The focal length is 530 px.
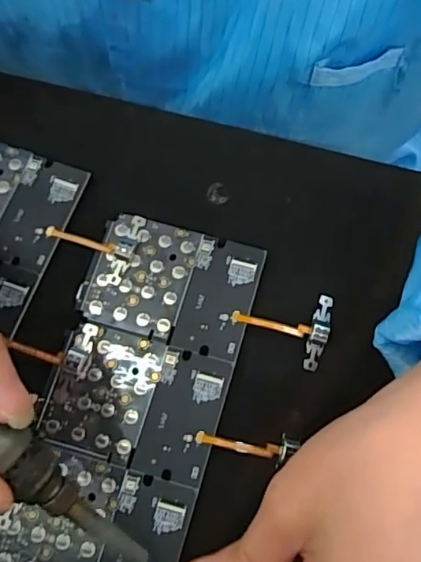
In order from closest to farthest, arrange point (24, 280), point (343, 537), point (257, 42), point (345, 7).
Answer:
point (343, 537) → point (345, 7) → point (257, 42) → point (24, 280)

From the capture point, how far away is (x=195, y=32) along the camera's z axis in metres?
0.231

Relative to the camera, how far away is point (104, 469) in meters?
0.238

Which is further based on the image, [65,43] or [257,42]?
[65,43]

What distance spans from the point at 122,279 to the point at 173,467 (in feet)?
0.293

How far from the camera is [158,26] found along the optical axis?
0.235m

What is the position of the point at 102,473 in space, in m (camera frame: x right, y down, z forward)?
(-0.046, 0.084, 0.238)

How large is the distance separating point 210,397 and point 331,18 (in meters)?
0.164

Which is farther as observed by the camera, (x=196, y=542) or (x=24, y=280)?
(x=24, y=280)

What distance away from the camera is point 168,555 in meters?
0.226

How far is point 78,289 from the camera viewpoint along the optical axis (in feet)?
0.858

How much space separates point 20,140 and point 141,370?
0.156m

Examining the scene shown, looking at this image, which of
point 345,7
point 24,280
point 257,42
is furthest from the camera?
point 24,280

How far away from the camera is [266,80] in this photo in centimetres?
23.3

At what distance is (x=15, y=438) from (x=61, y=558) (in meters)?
0.080

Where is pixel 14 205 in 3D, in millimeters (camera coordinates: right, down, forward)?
(-95, -37, 276)

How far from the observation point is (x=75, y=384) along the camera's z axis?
248 millimetres

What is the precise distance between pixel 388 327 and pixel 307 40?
0.118 metres

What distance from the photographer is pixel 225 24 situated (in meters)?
0.222

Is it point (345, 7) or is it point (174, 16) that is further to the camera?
point (174, 16)

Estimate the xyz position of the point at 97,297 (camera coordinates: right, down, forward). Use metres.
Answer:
(-0.052, 0.008, 0.259)

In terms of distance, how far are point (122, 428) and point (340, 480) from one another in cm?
10.8

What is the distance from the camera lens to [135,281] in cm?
25.9
